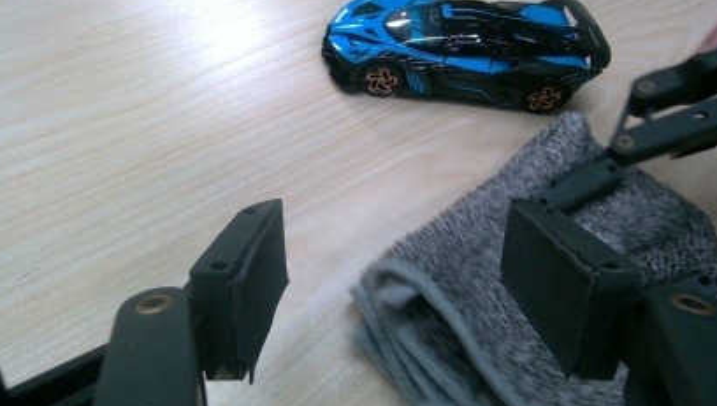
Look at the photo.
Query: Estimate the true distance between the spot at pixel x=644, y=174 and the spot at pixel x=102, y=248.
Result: Around 22.1 centimetres.
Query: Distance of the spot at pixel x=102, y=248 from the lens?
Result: Around 14.7 centimetres.
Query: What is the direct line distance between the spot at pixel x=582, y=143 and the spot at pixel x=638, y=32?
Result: Around 17.6 centimetres.
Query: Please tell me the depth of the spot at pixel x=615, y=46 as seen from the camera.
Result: Around 26.2 centimetres.
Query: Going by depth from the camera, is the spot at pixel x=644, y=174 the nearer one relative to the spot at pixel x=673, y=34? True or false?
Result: True.
